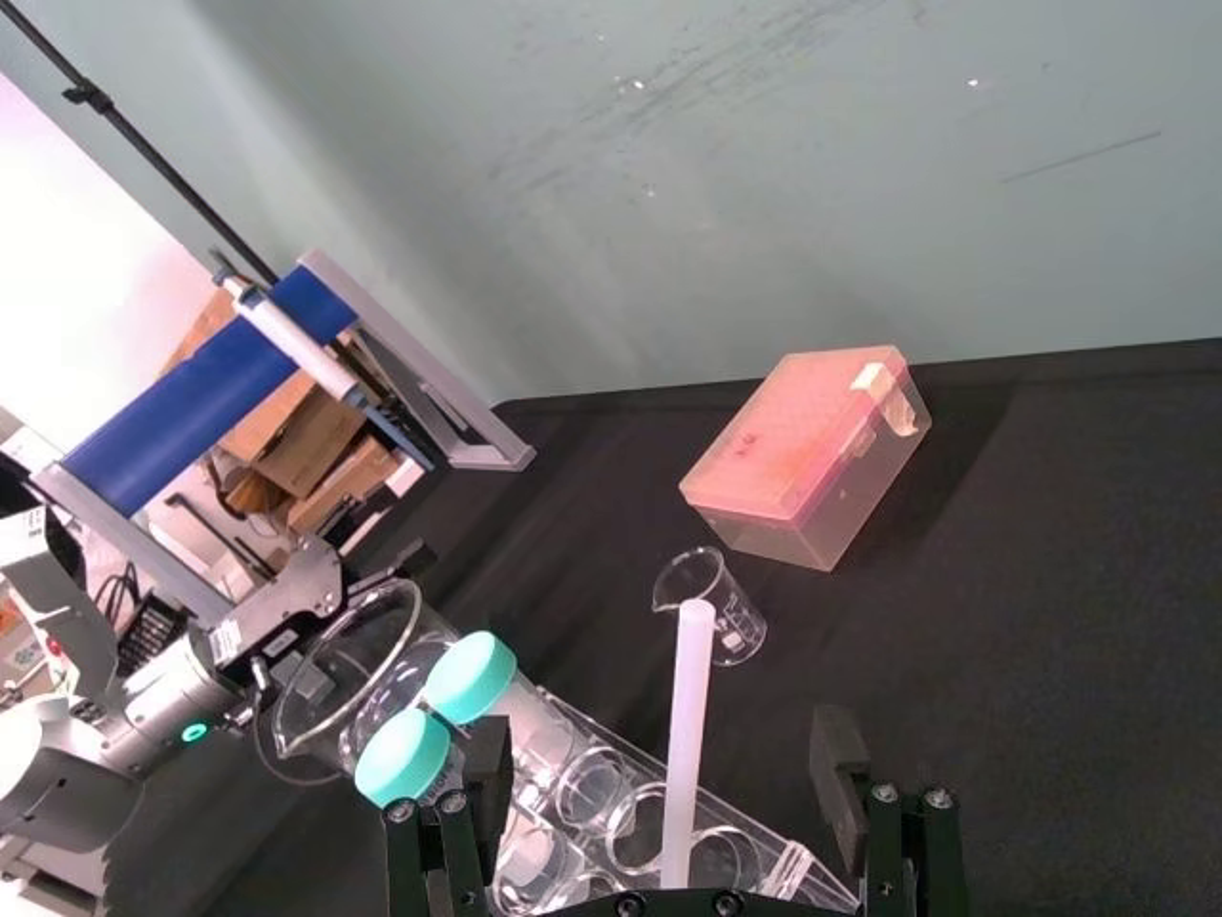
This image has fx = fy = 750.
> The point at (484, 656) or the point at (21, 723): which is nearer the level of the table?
point at (484, 656)
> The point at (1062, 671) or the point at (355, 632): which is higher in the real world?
point at (355, 632)
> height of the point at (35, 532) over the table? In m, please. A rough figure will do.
0.25
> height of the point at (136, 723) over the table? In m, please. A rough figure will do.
0.13
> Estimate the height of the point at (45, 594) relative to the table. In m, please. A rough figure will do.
0.22
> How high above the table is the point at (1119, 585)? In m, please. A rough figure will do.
0.00
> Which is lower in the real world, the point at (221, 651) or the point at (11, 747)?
point at (221, 651)
